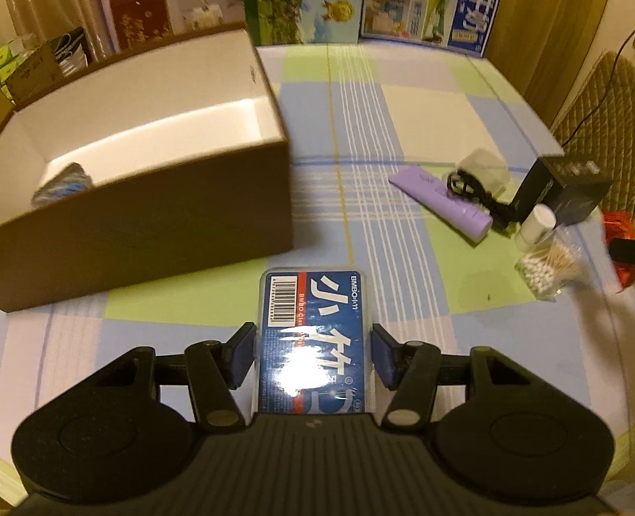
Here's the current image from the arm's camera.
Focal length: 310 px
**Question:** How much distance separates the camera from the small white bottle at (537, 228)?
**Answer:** 9.1 inches from the camera.

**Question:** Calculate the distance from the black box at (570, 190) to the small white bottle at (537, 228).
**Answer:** That's roughly 2.2 inches.

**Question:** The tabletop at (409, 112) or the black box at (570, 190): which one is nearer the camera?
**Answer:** The black box is in front.

